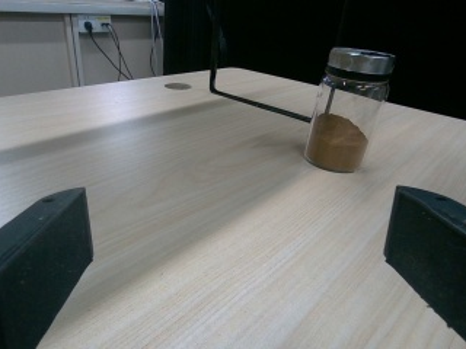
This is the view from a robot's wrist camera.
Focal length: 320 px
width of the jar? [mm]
55 millimeters
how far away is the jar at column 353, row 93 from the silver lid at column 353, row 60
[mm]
28 millimeters
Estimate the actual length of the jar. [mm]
109 millimeters
